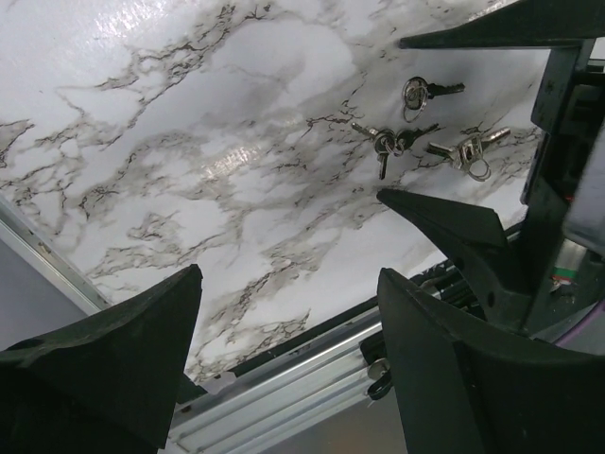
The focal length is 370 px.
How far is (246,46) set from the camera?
202mm

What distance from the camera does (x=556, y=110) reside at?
16.9 centimetres

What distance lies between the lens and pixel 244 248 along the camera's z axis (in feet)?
0.862

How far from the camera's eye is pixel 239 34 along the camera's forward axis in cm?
19.8

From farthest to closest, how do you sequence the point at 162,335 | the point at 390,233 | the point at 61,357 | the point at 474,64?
the point at 390,233, the point at 474,64, the point at 162,335, the point at 61,357

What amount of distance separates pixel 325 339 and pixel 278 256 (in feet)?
0.356

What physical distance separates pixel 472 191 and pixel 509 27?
0.487 feet

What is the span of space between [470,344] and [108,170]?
0.214 metres

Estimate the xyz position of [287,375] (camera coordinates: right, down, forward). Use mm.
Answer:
(-16, 133, 340)

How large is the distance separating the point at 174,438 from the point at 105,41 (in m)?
0.330

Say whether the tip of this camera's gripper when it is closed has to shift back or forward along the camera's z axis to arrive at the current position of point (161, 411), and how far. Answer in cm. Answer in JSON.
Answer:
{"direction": "back", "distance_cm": 4.0}

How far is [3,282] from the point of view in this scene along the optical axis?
237mm

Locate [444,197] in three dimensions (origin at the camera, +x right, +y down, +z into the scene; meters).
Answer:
(0.106, -0.026, 0.281)

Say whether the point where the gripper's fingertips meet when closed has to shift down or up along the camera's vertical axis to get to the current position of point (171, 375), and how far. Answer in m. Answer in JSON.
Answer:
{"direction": "down", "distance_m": 0.027}

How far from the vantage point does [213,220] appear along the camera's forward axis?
247 mm

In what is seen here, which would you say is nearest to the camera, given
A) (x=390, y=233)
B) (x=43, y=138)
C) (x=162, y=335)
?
(x=162, y=335)

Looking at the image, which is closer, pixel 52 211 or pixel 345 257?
pixel 52 211

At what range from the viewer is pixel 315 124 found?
0.231 m

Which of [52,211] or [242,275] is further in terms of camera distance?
[242,275]

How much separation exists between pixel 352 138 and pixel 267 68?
69 millimetres

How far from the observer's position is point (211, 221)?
0.810ft

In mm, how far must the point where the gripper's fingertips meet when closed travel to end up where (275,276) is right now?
133

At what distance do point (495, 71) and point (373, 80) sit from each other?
8.6 centimetres

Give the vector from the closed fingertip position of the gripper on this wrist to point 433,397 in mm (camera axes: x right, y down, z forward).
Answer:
(37, 21, -62)

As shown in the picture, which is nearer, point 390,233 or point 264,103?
point 264,103

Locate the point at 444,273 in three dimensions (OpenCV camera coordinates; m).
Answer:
(0.123, 0.037, 0.324)

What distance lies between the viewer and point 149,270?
0.254 m
